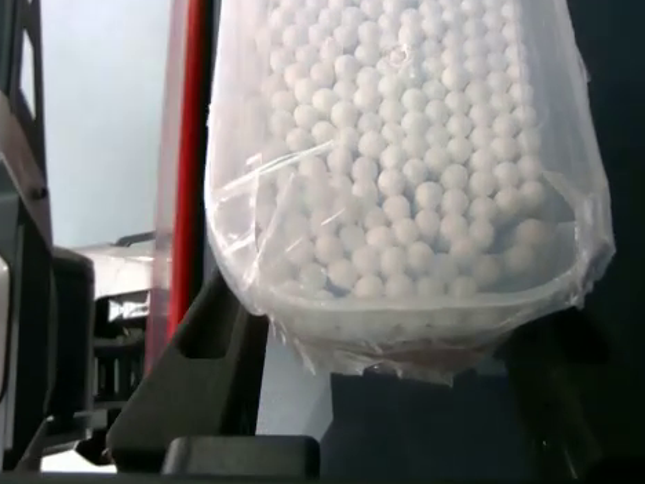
[INFO] closer to camera (the surface at x=625, y=214 vs the surface at x=24, y=350): the surface at x=625, y=214
[INFO] depth reading for the surface at x=24, y=15: 38.7 centimeters
[INFO] the surface at x=619, y=40 camera depth: 15.8 centimeters
[INFO] measured distance the surface at x=625, y=214 to the surface at x=24, y=350: 37.0 centimeters
[INFO] the surface at x=314, y=385 camera distance: 15.0 centimeters
[INFO] the surface at x=352, y=464 z-depth: 14.1 centimeters
